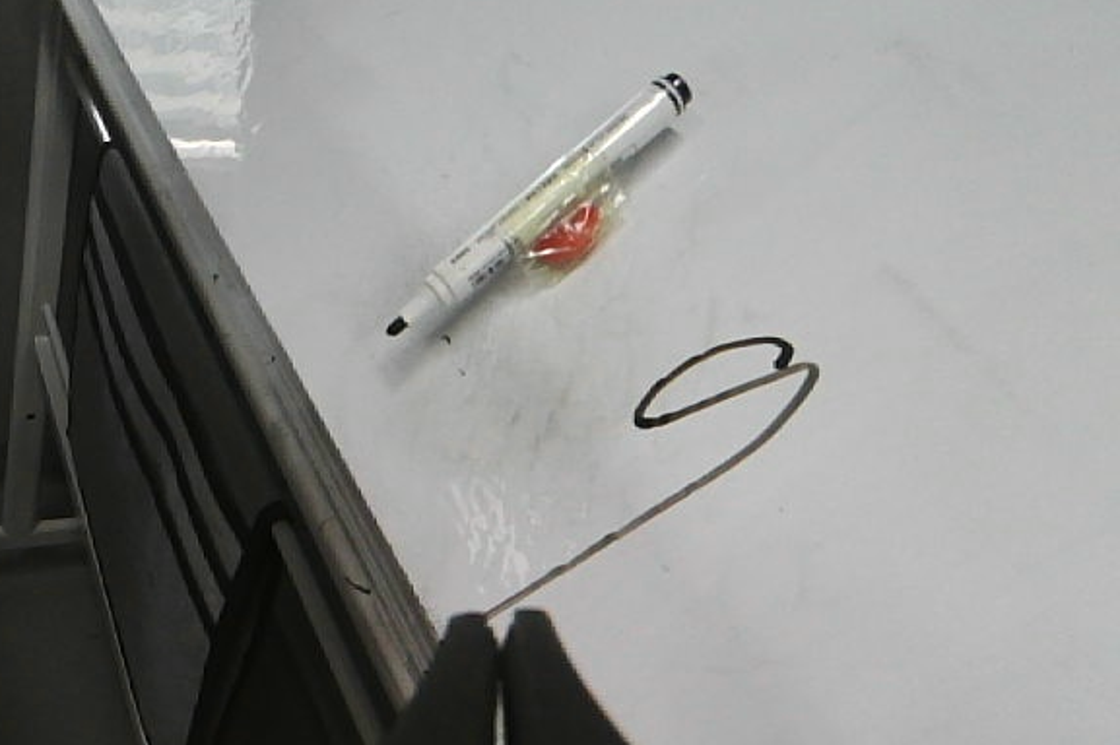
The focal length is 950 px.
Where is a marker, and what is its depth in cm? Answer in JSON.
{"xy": [660, 101], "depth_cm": 34.2}
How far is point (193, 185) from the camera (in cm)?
46.4
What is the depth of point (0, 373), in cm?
116.1
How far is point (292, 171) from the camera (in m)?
0.440
